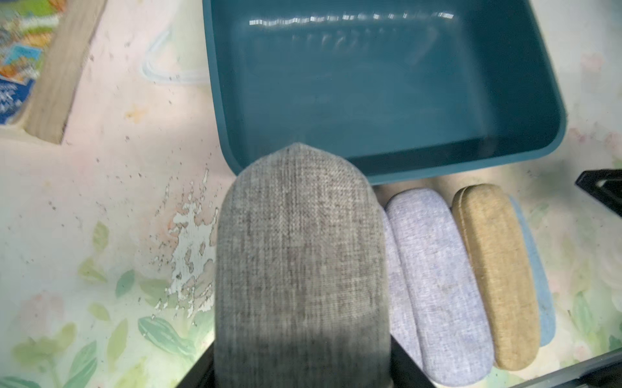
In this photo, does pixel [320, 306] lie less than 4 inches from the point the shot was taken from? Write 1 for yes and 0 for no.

1

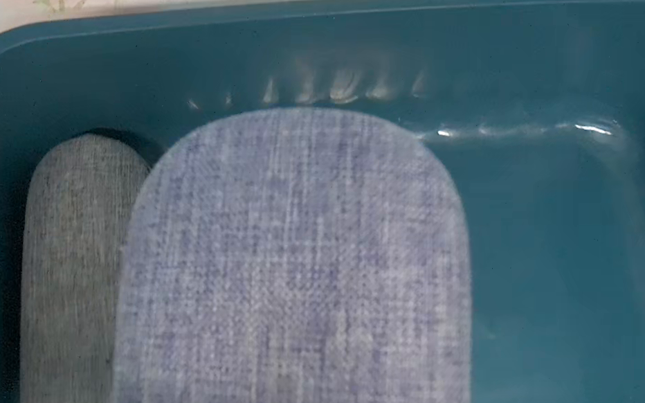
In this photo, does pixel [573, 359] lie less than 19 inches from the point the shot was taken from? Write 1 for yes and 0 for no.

1

